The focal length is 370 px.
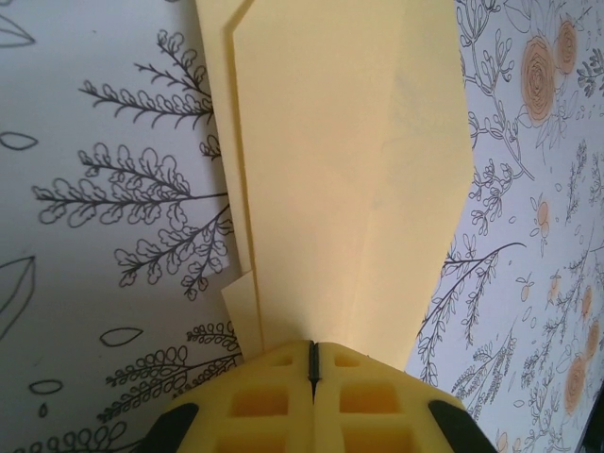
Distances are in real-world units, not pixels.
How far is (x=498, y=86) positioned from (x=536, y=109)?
4.0 centimetres

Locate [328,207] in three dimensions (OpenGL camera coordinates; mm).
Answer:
(6, 5, -94)

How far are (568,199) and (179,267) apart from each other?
8.87 inches

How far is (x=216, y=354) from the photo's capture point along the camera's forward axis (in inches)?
3.17

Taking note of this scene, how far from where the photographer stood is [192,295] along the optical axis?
0.076 metres

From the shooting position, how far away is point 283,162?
0.084m

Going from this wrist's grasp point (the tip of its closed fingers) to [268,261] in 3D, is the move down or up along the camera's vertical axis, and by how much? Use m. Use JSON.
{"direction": "up", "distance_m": 0.026}

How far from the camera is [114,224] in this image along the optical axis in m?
0.066

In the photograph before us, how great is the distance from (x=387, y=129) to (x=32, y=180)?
0.085 meters

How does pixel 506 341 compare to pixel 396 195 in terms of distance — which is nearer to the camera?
pixel 396 195

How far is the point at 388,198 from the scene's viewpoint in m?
0.109

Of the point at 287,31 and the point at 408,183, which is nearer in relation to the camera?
the point at 287,31

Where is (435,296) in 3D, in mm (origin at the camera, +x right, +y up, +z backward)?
(47, -25, -132)

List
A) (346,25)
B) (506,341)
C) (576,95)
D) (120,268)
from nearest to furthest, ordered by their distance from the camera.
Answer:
1. (120,268)
2. (346,25)
3. (506,341)
4. (576,95)

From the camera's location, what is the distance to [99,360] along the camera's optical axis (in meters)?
0.066

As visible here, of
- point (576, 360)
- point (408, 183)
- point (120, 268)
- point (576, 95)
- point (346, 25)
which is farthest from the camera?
point (576, 360)

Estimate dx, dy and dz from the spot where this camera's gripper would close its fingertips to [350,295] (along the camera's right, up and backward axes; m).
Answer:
(0.011, 0.015, -0.009)

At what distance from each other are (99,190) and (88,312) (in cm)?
2.2

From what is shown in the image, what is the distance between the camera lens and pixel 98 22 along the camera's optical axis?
6.2cm

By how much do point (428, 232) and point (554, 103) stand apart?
12.6 centimetres

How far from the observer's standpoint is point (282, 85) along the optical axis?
8.2cm

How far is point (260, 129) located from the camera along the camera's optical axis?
0.079 meters

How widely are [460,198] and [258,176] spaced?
0.283ft

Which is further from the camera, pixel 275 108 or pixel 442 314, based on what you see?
pixel 442 314

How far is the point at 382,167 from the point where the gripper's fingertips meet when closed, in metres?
0.057

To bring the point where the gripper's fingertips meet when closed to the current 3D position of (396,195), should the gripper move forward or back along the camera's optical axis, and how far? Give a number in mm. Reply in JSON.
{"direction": "forward", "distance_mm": 18}

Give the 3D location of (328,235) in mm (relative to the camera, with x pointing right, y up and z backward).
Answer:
(6, -2, -95)
